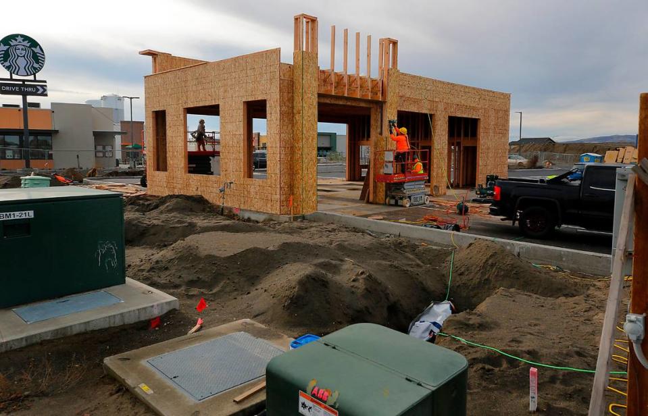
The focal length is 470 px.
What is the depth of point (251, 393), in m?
3.898
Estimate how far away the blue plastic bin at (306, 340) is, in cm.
444.5
